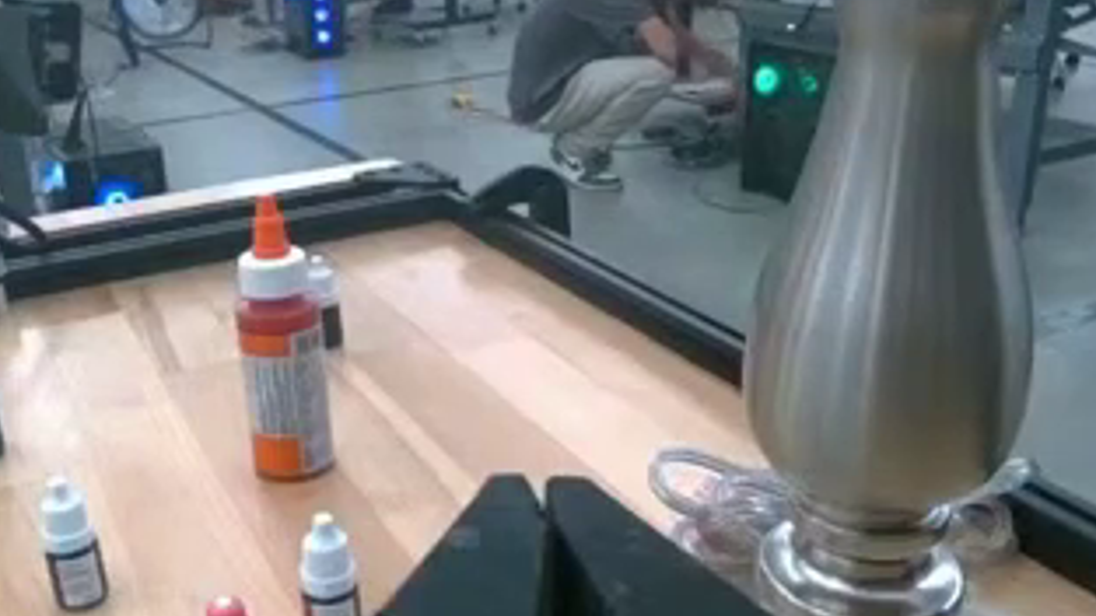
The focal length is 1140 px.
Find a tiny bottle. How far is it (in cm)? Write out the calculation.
Location: (68, 540)
Opposite edges: (53, 477), (86, 606)
Size in the image = √((86 − 53)² + (606 − 477)²) = 133 px
True size ≈ 4.8 cm
Depth = focal length × true size / size in the image = 1140 × 4.8 / 133 = 41.1 cm
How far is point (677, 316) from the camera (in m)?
0.584
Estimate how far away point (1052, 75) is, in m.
3.107
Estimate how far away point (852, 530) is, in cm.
25.5
